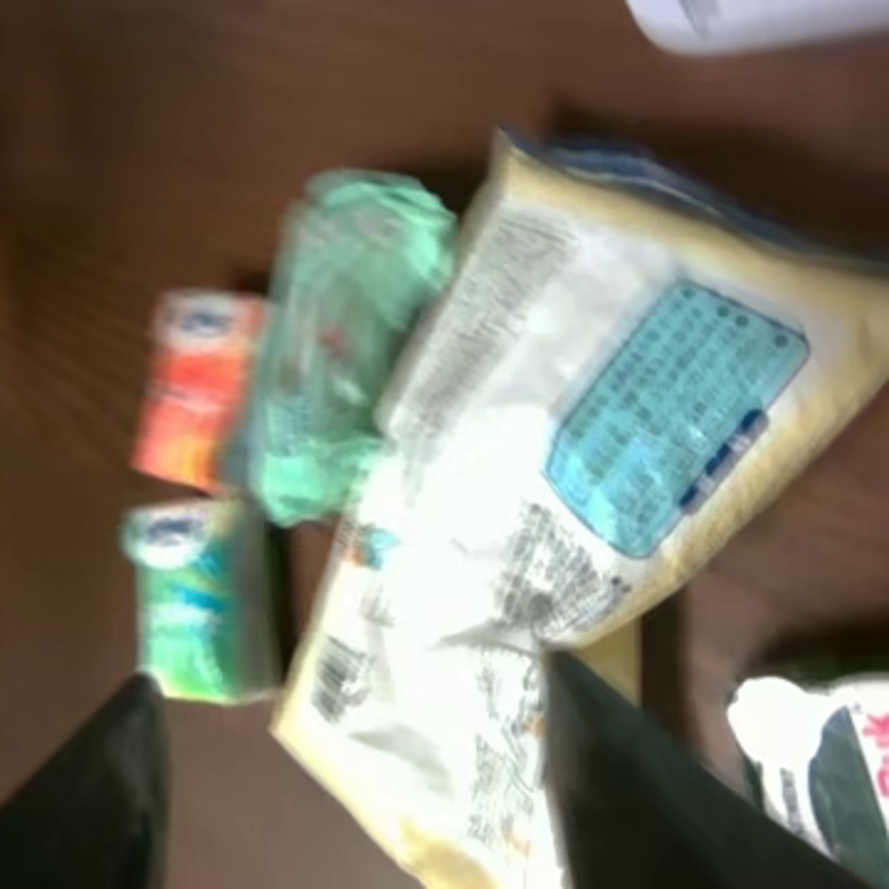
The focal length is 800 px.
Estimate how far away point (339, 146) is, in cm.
29.4
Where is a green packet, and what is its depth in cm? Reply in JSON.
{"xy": [196, 546], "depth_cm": 27.7}
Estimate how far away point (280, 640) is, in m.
0.291
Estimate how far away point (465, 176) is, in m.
0.259
